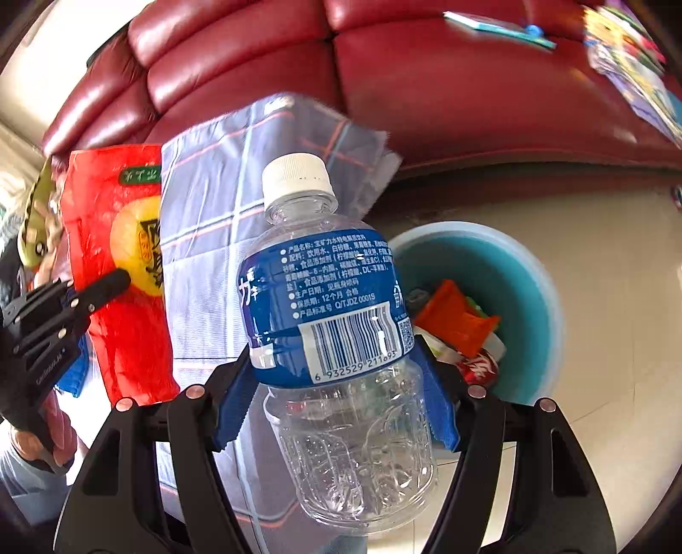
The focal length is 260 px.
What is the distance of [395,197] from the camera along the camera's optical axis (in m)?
0.52

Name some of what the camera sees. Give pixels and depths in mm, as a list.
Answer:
- bottle (337, 332): 72 mm

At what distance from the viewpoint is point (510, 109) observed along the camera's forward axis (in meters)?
0.31

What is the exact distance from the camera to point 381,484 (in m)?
0.07

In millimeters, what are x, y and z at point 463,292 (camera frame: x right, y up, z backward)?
(190, -27, -359)

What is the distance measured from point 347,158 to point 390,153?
2.66 inches

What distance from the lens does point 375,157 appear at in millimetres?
374

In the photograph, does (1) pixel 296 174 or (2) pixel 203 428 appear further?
(1) pixel 296 174

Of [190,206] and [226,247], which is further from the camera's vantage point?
[190,206]

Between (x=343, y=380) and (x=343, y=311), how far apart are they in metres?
0.02

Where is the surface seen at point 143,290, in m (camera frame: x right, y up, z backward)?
(-0.142, -0.011, -0.154)

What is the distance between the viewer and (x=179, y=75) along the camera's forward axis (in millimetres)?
595

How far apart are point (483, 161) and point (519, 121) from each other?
108mm

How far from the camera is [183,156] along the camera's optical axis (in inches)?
14.08

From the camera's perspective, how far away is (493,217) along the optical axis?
65.2cm

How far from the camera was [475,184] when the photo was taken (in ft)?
1.53

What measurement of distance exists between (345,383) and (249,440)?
175 mm

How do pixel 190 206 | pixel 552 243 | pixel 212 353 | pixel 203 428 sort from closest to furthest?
pixel 203 428 < pixel 212 353 < pixel 190 206 < pixel 552 243
